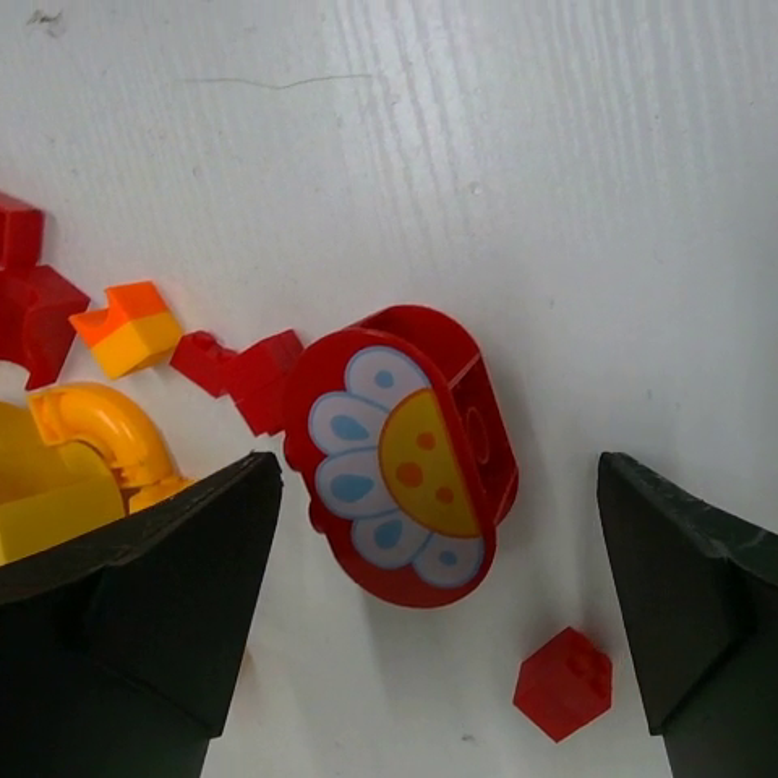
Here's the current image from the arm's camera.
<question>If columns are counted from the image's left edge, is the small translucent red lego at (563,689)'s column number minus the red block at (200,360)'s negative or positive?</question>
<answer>Positive</answer>
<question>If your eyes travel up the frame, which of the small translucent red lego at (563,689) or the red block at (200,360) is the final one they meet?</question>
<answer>The red block</answer>
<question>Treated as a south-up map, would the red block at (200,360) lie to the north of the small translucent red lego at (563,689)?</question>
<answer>No</answer>
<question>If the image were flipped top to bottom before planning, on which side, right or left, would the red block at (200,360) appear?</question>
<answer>Left</answer>
